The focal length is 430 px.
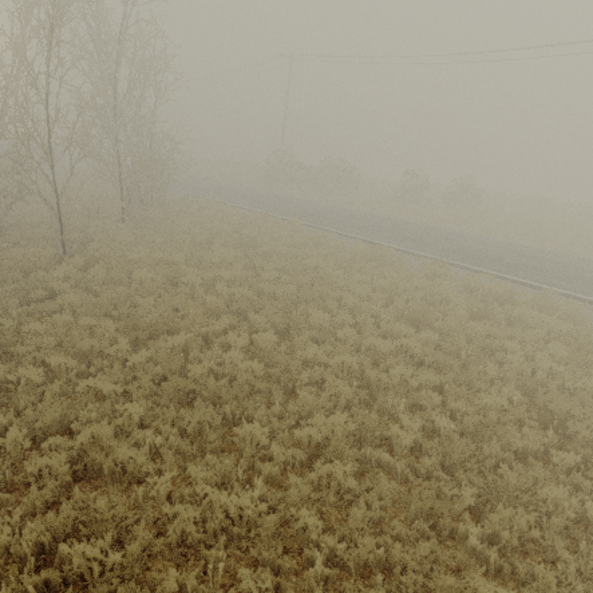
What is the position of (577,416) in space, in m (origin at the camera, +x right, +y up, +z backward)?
(4.88, -2.10, -8.29)

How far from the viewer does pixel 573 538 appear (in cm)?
636

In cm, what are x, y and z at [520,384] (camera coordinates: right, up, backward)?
(457, -181, -963)

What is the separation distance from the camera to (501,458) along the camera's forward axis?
24.1 ft

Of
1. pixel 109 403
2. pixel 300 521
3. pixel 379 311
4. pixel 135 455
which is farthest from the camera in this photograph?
pixel 379 311

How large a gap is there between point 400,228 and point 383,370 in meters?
16.0

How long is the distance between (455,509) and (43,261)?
13.0 metres

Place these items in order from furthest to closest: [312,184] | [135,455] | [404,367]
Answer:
[312,184]
[404,367]
[135,455]

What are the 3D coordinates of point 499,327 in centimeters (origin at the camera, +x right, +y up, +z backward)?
(553, -82, -1266)

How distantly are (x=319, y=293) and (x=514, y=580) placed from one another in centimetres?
876

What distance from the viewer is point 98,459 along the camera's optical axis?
5782 mm

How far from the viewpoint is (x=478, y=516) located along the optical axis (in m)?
6.48

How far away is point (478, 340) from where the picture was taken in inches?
457

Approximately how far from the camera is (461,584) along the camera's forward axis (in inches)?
189

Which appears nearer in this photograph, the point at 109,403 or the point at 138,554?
the point at 138,554

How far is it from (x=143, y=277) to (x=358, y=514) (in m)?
9.86

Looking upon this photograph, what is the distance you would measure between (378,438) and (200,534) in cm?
341

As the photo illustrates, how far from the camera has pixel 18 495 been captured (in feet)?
17.1

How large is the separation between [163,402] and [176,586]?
3510mm

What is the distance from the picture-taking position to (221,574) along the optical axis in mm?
5034

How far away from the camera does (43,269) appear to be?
13.1m

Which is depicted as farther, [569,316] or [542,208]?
[542,208]

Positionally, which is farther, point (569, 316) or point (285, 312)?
point (569, 316)
